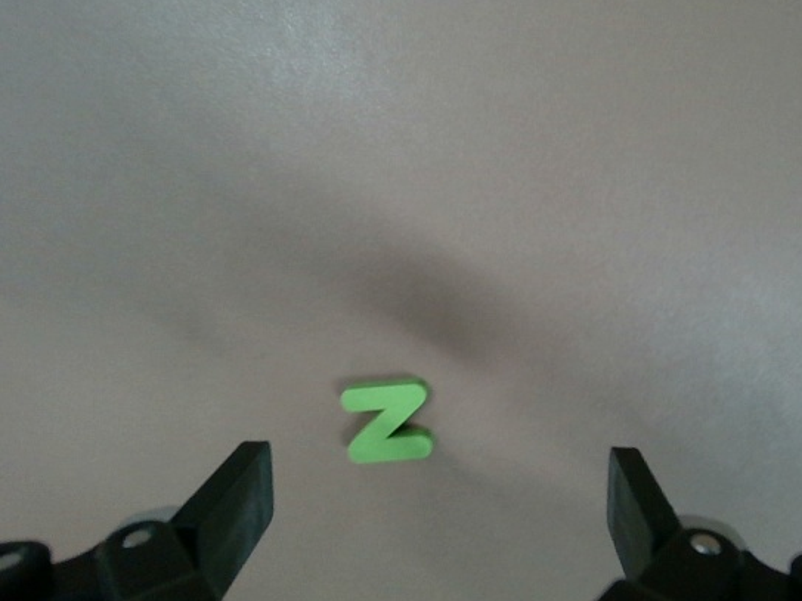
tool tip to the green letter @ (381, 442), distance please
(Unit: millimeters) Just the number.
61
